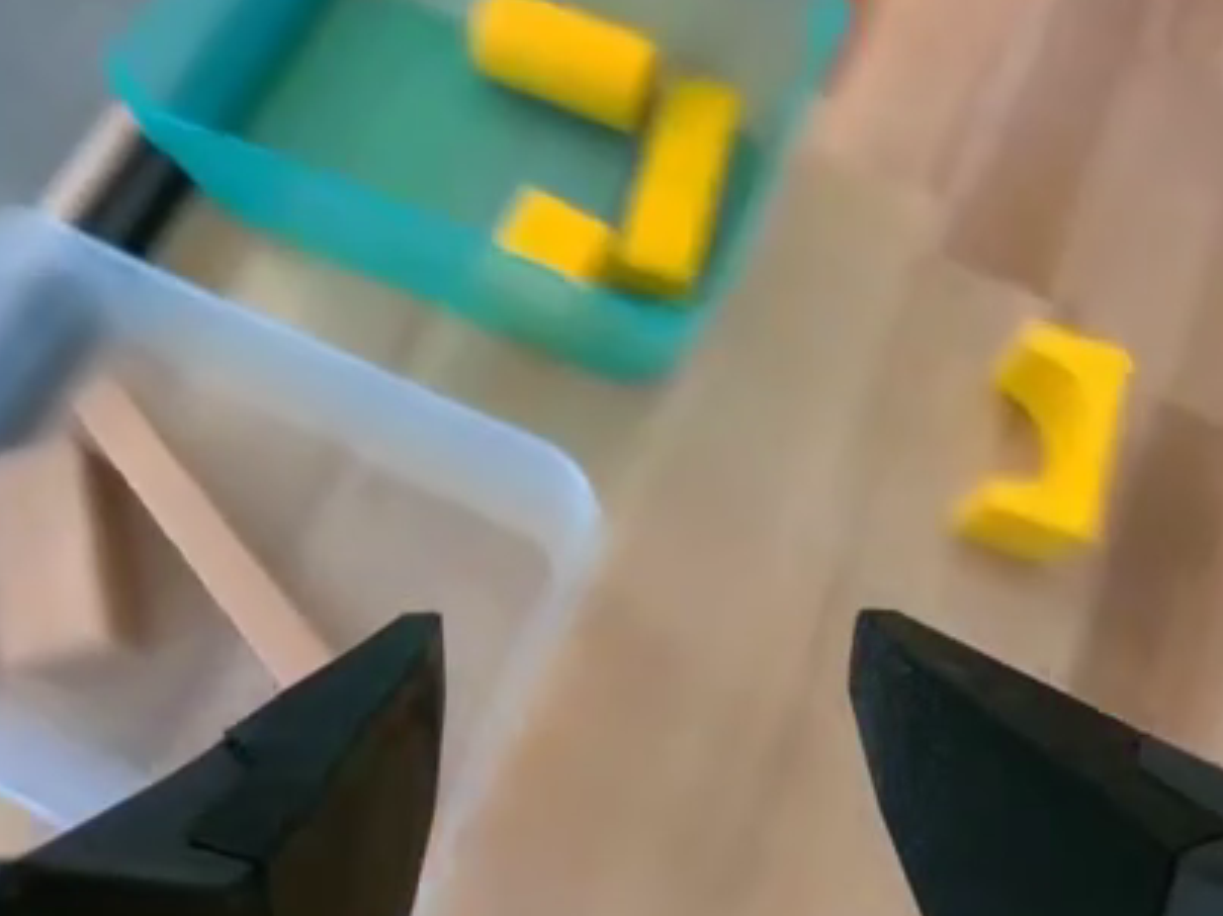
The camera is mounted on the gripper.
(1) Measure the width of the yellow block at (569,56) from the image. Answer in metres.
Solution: 0.029 m
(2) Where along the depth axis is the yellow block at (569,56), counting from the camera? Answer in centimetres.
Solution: 31.7 cm
